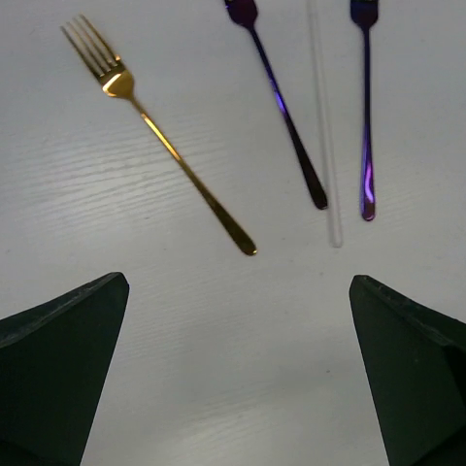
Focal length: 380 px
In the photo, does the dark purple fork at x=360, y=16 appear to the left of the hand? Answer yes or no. no
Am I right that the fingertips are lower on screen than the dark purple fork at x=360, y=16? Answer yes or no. yes
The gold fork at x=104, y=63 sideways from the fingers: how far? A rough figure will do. left: 11 centimetres
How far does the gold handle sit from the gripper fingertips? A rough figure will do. 14 centimetres
